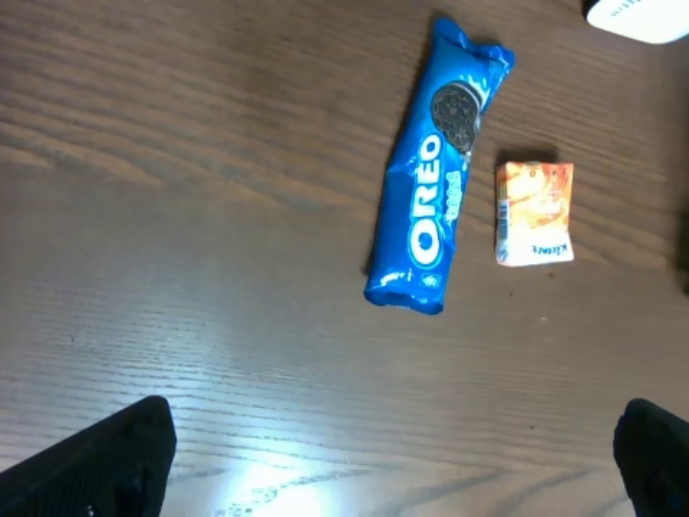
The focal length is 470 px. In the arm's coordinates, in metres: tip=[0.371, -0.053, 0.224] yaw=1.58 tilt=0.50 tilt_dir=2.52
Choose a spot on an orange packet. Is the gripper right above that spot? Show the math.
Orange packet: pixel (534, 184)
Where the gripper would land: (285, 289)
Offset right in the picture ~ 0.170 m
Offset up in the picture ~ 0.074 m
Picture right, in the arm's axes = (cos(yaw), sin(yaw)) = (cos(1.58), sin(1.58)) = (-0.009, 1.000)
Picture up, in the arm's axes = (-sin(yaw), cos(yaw)) = (-1.000, -0.009)
Move = offset right * picture right + offset up * picture up = 0.170 * (-0.009, 1.000) + 0.074 * (-1.000, -0.009) = (-0.076, 0.169) m
Target = tip + move = (0.371, -0.053) + (-0.076, 0.169) = (0.295, 0.116) m
Distance to move = sqrt((-0.076)**2 + 0.169**2) = 0.185 m
Lined up (within 0.02 m)? 0.185 >= 0.02, so no
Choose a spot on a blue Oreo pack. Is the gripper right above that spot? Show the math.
Blue Oreo pack: pixel (470, 66)
Where the gripper would land: (285, 289)
Offset right in the picture ~ 0.118 m
Offset up in the picture ~ 0.151 m
Picture right, in the arm's axes = (cos(yaw), sin(yaw)) = (cos(1.58), sin(1.58)) = (-0.009, 1.000)
Picture up, in the arm's axes = (-sin(yaw), cos(yaw)) = (-1.000, -0.009)
Move = offset right * picture right + offset up * picture up = 0.118 * (-0.009, 1.000) + 0.151 * (-1.000, -0.009) = (-0.152, 0.117) m
Target = tip + move = (0.371, -0.053) + (-0.152, 0.117) = (0.219, 0.064) m
Distance to move = sqrt((-0.152)**2 + 0.117**2) = 0.192 m
Lined up (within 0.02 m)? 0.192 >= 0.02, so no
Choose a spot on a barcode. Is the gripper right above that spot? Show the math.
Barcode: pixel (501, 203)
Where the gripper would land: (285, 289)
Offset right in the picture ~ 0.152 m
Offset up in the picture ~ 0.062 m
Picture right, in the arm's axes = (cos(yaw), sin(yaw)) = (cos(1.58), sin(1.58)) = (-0.009, 1.000)
Picture up, in the arm's axes = (-sin(yaw), cos(yaw)) = (-1.000, -0.009)
Move = offset right * picture right + offset up * picture up = 0.152 * (-0.009, 1.000) + 0.062 * (-1.000, -0.009) = (-0.063, 0.151) m
Target = tip + move = (0.371, -0.053) + (-0.063, 0.151) = (0.308, 0.098) m
Distance to move = sqrt((-0.063)**2 + 0.151**2) = 0.164 m
Lined up (within 0.02 m)? 0.164 >= 0.02, so no
